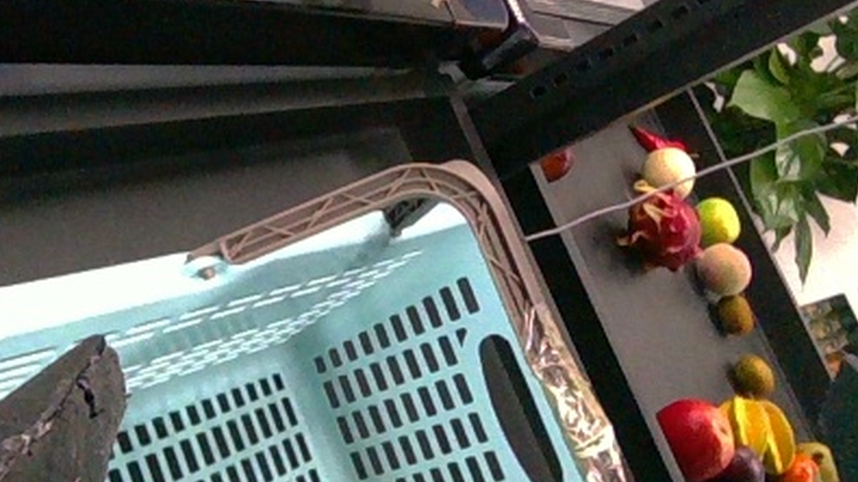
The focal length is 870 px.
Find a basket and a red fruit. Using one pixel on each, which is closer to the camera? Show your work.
Basket: pixel (355, 378), depth: about 64.4 cm
Red fruit: pixel (698, 433), depth: about 105.4 cm
Comparison: 64.4 < 105.4
Answer: basket
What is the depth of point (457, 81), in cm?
93.5
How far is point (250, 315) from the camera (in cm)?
49.9
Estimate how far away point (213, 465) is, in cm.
57.9
